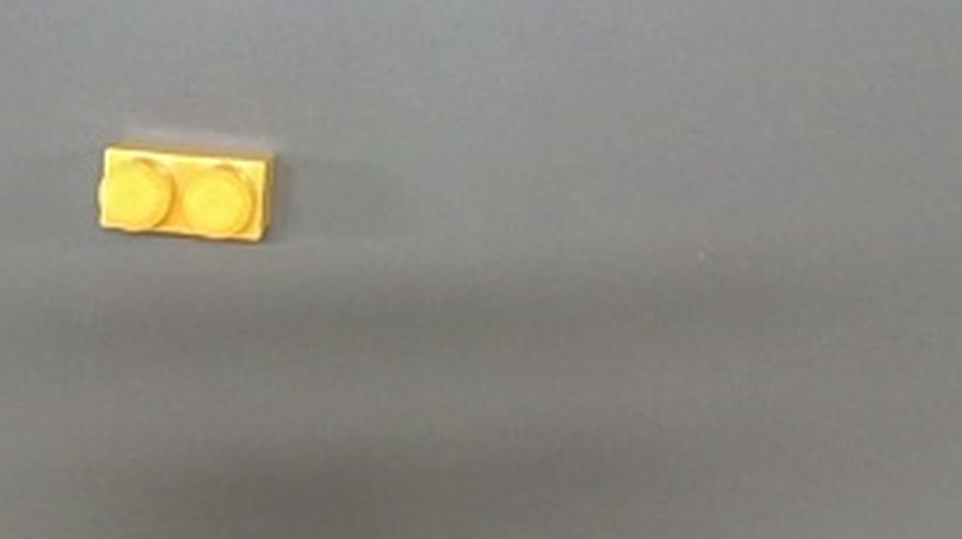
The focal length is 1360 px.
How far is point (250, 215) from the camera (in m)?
0.52
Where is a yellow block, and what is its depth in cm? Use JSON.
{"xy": [166, 194], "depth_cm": 51.8}
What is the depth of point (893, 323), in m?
0.57
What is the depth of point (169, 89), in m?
0.56
